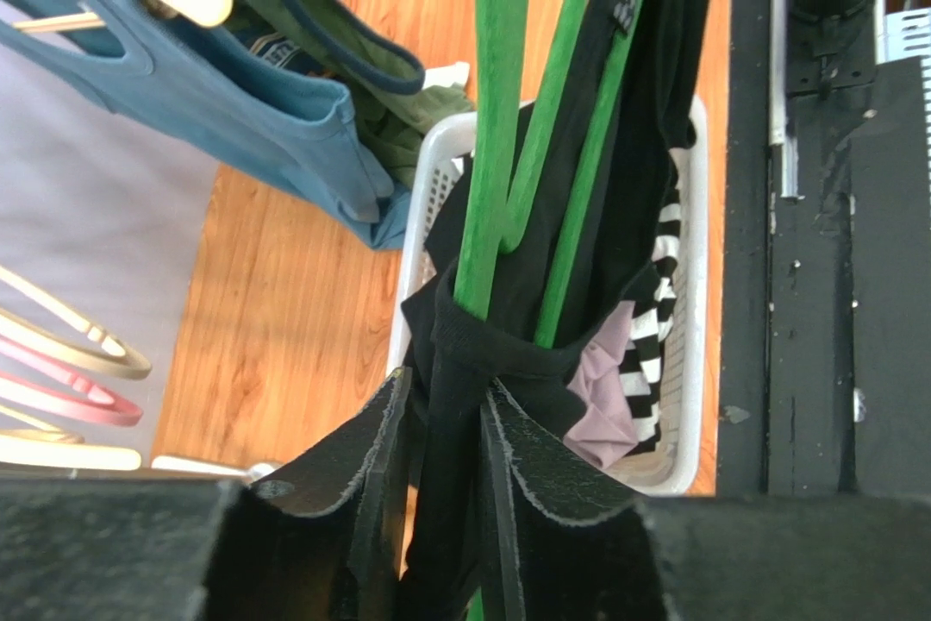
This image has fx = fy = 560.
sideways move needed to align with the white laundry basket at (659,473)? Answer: Approximately 6.2 in to the right.
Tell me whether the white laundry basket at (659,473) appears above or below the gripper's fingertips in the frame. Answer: In the frame, the white laundry basket at (659,473) is below the gripper's fingertips.
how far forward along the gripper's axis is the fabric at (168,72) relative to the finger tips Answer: 12.0 in along the approach axis.
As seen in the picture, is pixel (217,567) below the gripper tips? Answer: Yes.
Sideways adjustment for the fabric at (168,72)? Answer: Roughly 7.9 in to the left for the fabric at (168,72).
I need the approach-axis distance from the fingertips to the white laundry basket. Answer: 3.8 in or so.
